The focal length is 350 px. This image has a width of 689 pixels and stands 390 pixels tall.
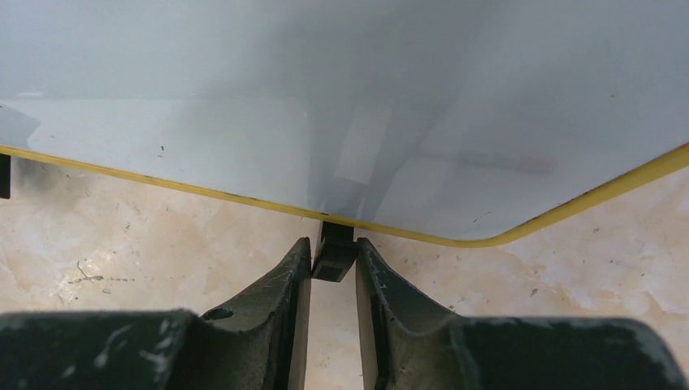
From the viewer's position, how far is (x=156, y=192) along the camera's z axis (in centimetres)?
15.8

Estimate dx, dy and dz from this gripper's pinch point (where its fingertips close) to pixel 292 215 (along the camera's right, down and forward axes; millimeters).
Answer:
(-20, -12, 11)

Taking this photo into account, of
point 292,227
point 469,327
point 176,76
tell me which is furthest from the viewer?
point 292,227

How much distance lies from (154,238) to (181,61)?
0.116 m

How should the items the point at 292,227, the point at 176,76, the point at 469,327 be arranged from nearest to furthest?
1. the point at 469,327
2. the point at 176,76
3. the point at 292,227

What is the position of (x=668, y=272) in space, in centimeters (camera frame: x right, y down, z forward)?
(15.8, 3.7, 16.9)

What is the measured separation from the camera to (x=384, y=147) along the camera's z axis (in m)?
0.091

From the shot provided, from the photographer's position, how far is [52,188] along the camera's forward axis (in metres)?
0.157

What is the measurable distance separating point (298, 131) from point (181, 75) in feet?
0.096

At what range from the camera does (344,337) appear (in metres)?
0.177

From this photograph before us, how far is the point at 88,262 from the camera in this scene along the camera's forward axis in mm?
167

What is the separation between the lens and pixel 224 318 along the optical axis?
0.068 meters

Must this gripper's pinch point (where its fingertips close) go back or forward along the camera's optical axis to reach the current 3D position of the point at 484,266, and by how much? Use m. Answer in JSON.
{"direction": "forward", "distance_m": 0.019}

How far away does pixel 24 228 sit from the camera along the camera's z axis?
0.162m

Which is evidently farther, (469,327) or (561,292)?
(561,292)

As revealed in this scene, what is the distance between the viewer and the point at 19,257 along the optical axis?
0.544 ft

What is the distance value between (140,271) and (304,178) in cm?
10.9

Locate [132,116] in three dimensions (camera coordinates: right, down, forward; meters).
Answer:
(-0.057, -0.022, 0.095)

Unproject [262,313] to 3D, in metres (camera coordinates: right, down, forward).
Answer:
(-0.018, 0.025, 0.075)

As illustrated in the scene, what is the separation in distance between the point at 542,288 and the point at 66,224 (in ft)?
0.753

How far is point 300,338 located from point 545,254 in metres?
0.127

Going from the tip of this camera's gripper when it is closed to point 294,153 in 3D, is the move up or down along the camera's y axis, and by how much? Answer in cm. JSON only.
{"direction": "up", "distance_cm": 3.3}

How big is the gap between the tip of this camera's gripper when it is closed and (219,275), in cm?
6.2

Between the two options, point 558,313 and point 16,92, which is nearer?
point 16,92

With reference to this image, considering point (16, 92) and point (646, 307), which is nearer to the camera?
point (16, 92)

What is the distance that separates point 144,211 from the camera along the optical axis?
6.32 inches

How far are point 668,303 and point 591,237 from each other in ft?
0.187
